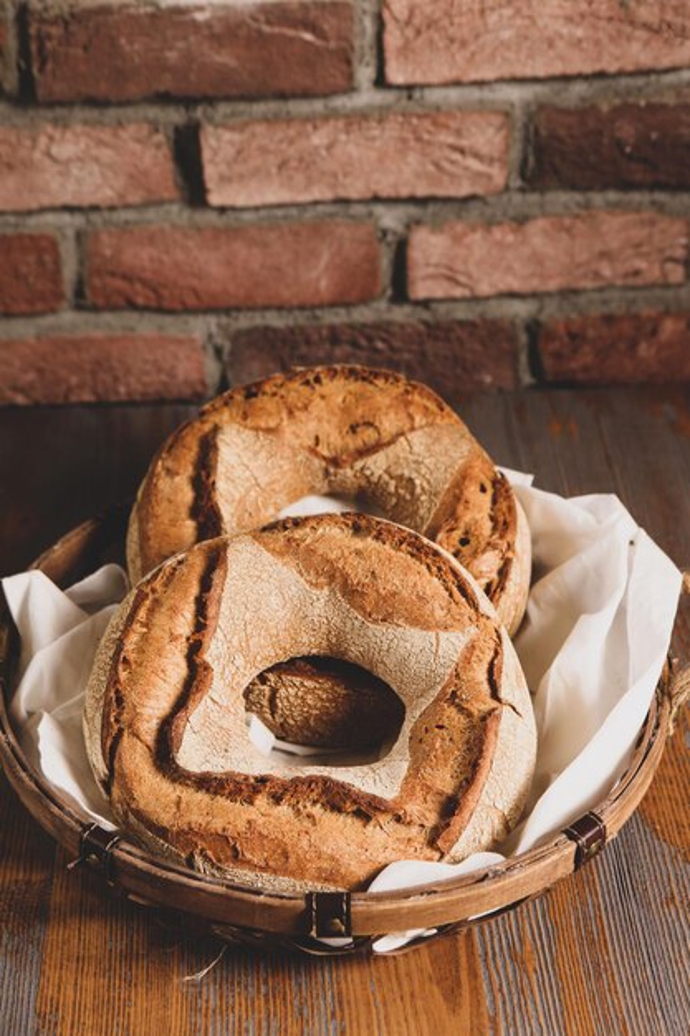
how long the red brick at [354, 158] in real life
[meters] Tell me briefly.
Answer: Around 0.21 metres long.
Determine whether the baked bread at [277, 621] is narrower than 0.5 metres. Answer yes or no.
Answer: yes
Which is the more faraway one, the red brick at [354, 158] or the baked bread at [277, 621]? Tell me briefly.
Answer: It would be the red brick.
